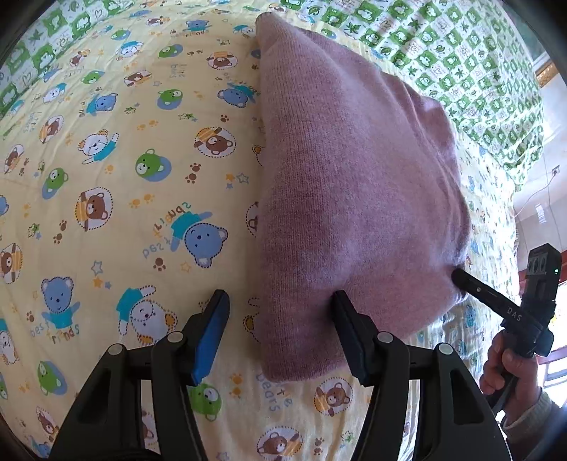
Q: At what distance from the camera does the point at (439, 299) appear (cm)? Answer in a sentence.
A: The estimated depth of the point at (439, 299) from the camera is 15.4 cm.
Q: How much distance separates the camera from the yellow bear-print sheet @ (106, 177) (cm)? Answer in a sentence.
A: The z-distance from the camera to the yellow bear-print sheet @ (106, 177) is 10.8 cm.
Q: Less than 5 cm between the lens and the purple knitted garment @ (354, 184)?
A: No.
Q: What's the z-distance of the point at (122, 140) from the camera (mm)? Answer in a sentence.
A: The estimated depth of the point at (122, 140) from the camera is 118 mm.
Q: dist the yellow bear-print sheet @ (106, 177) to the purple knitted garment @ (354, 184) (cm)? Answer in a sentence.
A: The straight-line distance between the yellow bear-print sheet @ (106, 177) and the purple knitted garment @ (354, 184) is 15.3 cm.
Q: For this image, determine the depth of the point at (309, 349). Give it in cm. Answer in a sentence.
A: The point at (309, 349) has a depth from the camera of 9.8 cm.
